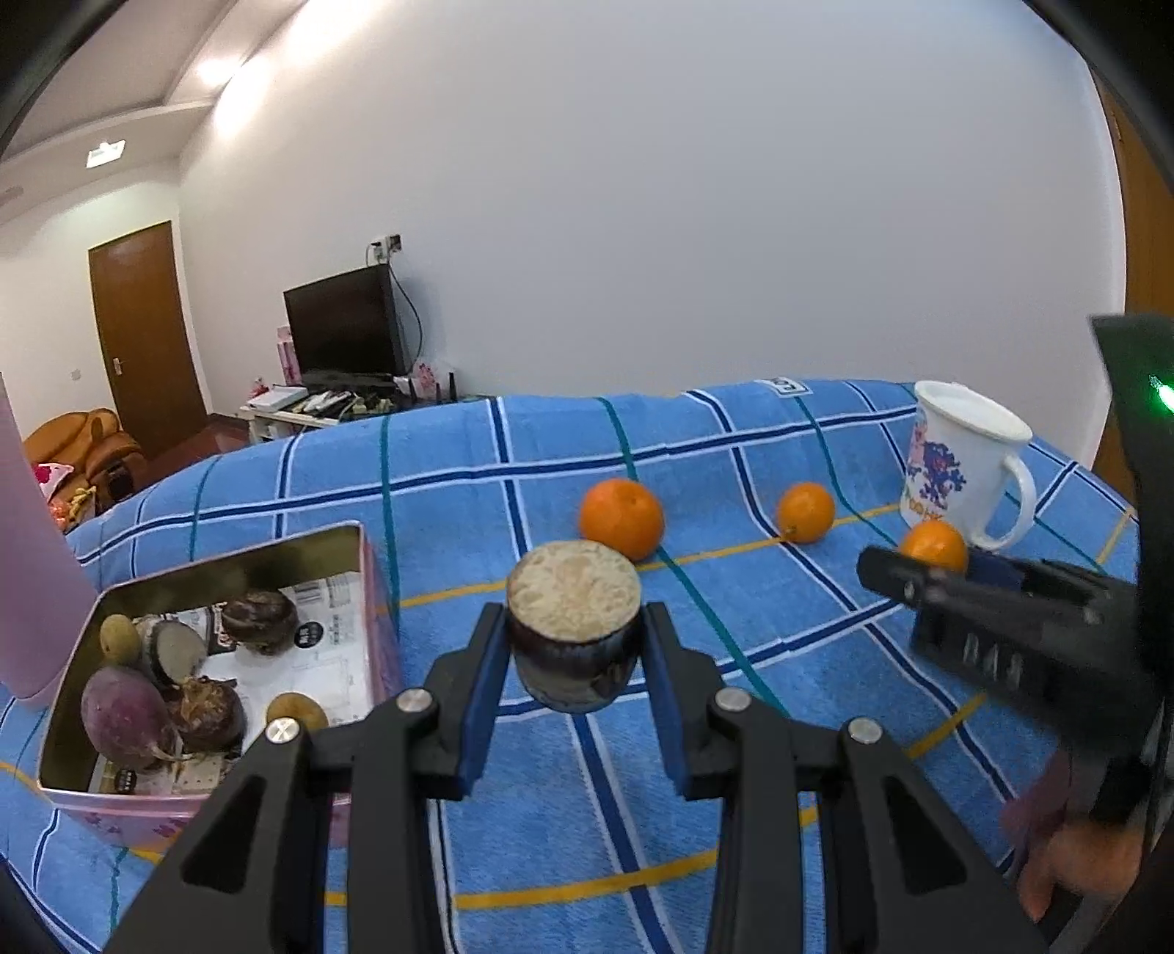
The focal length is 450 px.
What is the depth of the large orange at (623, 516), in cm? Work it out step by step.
Real size: about 4.9 cm
Edge pixels: (583, 497), (662, 535)
Size in pixels = sqrt((662 - 583)^2 + (535 - 497)^2) = 88 px
Distance = focal length * real size / size in pixels = 450 * 4.9 / 88 = 25.1 cm
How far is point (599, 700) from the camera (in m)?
0.114
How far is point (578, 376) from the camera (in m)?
1.391
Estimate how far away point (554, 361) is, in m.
1.402
